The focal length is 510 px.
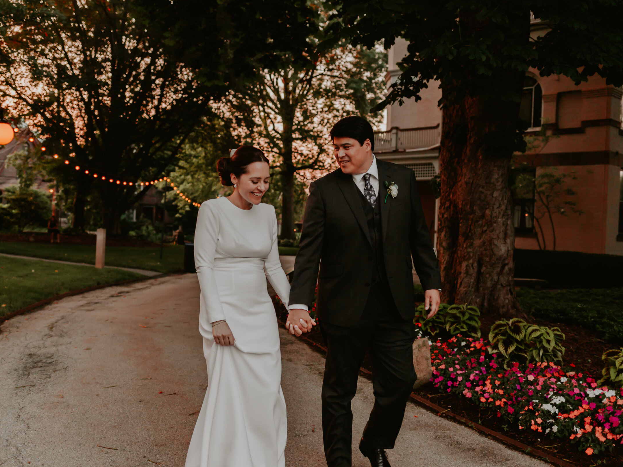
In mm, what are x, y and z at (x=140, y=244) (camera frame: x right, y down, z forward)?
(-9463, 599, 28273)

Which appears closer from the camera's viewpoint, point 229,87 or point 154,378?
point 154,378

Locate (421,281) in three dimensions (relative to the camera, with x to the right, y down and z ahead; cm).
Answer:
(72, 31, 338)

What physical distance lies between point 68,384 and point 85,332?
264 cm

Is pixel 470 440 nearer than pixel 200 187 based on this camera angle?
Yes

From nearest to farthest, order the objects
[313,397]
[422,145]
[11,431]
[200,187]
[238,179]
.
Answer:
[238,179] < [11,431] < [313,397] < [422,145] < [200,187]

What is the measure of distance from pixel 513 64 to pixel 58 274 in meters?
12.4

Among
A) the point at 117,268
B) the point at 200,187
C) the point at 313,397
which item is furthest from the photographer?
the point at 200,187

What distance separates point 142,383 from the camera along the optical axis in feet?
17.5

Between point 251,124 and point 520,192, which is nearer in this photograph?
point 520,192

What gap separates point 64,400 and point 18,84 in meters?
22.3

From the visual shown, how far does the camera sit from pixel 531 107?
18967mm

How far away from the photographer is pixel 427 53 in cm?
554

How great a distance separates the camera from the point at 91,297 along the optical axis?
11.3 meters

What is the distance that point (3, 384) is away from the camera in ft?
16.8

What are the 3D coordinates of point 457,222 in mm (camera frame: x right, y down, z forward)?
(2204, -168, 7782)

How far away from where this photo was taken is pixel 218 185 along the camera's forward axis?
38.5m

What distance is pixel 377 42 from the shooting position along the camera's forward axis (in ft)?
24.2

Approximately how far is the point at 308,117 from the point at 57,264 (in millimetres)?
17391

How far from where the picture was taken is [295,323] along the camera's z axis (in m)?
3.02

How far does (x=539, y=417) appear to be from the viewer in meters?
4.03

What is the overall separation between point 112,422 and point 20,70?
73.7 feet

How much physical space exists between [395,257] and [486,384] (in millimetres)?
2150
